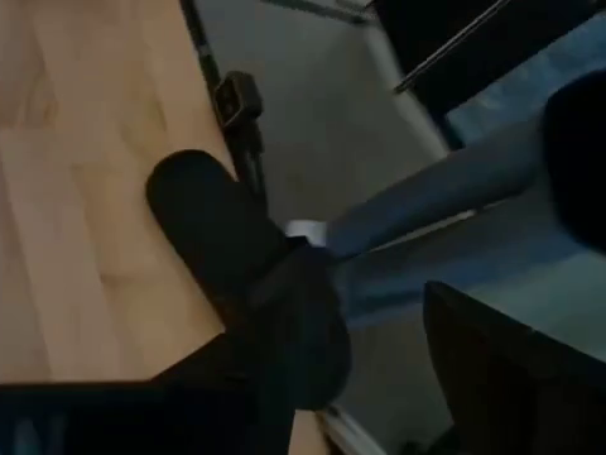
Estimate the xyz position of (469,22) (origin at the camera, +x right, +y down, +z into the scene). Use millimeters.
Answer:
(851, -1052, 2041)

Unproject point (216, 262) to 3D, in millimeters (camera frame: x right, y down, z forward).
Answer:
(-77, 31, 373)

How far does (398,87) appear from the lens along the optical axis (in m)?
2.346

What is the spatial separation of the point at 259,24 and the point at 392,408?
5.670 feet

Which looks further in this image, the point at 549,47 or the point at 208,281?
the point at 549,47

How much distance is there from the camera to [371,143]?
2.028 metres

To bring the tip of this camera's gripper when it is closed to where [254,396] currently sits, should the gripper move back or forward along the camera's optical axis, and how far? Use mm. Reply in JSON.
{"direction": "back", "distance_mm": 50}

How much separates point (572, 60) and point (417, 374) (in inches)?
61.14

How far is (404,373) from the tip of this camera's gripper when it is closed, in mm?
1623

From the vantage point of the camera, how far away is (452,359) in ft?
0.280

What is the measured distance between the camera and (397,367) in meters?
1.571

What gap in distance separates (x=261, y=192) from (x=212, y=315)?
144 millimetres

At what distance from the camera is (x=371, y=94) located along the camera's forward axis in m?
2.177

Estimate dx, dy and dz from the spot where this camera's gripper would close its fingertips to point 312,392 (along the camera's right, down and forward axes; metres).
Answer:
(-0.008, 0.129, 0.259)

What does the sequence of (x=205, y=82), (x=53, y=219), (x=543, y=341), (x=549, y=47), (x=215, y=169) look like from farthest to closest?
1. (x=549, y=47)
2. (x=205, y=82)
3. (x=215, y=169)
4. (x=53, y=219)
5. (x=543, y=341)

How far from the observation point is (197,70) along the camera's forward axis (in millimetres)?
475

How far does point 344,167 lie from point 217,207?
1507 millimetres

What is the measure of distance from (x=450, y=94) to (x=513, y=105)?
0.349 meters

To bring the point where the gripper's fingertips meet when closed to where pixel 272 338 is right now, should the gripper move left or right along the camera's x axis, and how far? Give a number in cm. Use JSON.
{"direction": "left", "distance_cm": 2.2}

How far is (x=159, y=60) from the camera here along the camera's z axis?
45.2 cm

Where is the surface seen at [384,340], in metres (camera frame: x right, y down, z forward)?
(0.321, 0.444, 1.584)

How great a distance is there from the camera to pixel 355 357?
1481mm

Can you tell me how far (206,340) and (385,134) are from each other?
191.6 centimetres

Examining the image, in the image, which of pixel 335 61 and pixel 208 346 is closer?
pixel 208 346

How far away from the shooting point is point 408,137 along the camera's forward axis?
223.2 centimetres

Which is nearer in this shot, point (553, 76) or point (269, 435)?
point (269, 435)

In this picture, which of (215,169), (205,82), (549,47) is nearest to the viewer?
(215,169)
